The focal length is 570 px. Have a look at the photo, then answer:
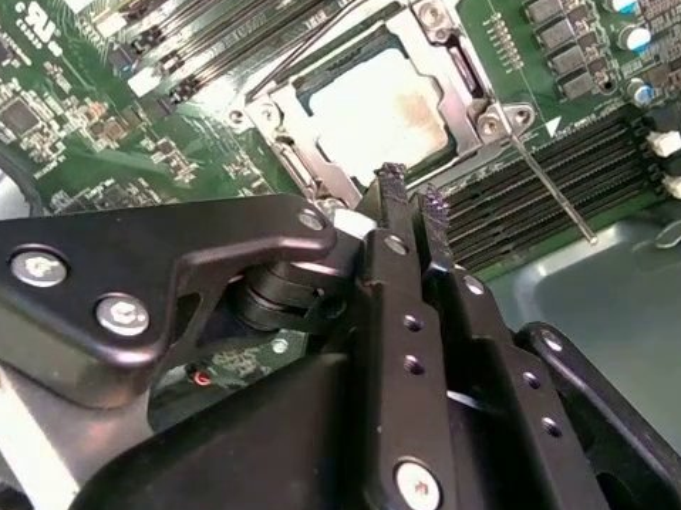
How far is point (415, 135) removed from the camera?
0.21 meters

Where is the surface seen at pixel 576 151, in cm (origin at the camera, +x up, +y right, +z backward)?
(4.0, 9.1, -21.5)

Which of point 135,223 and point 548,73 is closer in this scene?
point 135,223

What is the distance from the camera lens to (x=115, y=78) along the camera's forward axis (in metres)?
0.21

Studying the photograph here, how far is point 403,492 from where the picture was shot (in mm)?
61

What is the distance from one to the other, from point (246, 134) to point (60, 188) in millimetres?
85

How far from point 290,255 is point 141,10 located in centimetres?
13.5

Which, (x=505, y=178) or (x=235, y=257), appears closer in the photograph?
(x=235, y=257)

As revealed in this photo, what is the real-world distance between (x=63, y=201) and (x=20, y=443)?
0.641 feet

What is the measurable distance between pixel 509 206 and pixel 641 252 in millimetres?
54

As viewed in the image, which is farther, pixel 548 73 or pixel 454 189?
pixel 454 189

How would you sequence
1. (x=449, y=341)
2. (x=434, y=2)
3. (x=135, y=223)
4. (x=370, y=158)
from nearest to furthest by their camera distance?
(x=135, y=223) → (x=449, y=341) → (x=434, y=2) → (x=370, y=158)

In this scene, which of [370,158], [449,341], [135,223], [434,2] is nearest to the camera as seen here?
[135,223]

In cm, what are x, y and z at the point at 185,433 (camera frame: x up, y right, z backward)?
(-2.1, -1.8, -6.6)

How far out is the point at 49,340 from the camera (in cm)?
6.6

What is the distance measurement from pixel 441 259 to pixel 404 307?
0.120 feet

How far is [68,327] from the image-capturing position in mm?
66

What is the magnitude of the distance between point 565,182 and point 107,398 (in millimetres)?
199

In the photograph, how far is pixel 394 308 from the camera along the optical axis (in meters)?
0.09

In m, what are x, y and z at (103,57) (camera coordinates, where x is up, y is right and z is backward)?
(0.073, -0.088, -0.209)

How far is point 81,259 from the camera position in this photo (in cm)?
7.6

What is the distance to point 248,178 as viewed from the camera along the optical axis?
231 mm

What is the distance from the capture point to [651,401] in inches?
6.63
